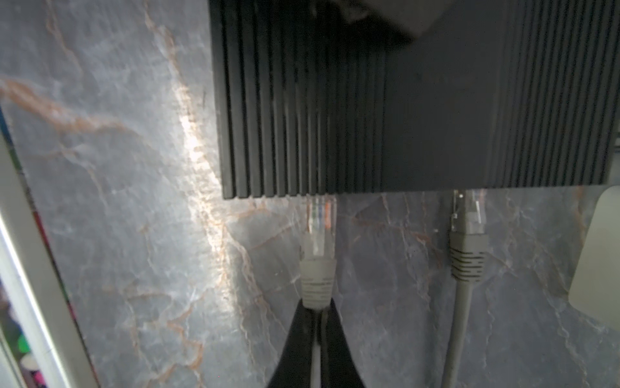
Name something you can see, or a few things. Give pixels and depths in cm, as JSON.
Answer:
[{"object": "switch", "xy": [419, 117], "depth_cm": 6.9}]

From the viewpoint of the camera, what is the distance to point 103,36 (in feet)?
0.255

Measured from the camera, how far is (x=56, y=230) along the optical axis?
8.6cm

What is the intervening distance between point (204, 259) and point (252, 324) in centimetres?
3.7

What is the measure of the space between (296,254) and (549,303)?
148 millimetres

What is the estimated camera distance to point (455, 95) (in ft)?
0.230

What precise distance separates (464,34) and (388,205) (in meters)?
0.063

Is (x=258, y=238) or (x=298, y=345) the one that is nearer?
(x=298, y=345)

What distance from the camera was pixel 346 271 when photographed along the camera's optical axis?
0.341 ft

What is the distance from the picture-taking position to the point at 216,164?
0.089 meters

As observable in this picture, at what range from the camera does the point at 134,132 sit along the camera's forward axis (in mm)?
84

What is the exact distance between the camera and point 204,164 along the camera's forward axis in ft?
0.291

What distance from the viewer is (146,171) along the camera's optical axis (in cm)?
8.6

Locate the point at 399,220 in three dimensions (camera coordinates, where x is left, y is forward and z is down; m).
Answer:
(-0.041, 0.103, 0.015)

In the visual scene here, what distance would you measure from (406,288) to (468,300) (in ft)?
0.103

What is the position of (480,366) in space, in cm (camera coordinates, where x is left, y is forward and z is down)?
(-9.5, 12.4, 9.6)

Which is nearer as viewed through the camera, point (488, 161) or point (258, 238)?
point (488, 161)

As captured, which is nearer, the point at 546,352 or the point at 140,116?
the point at 140,116
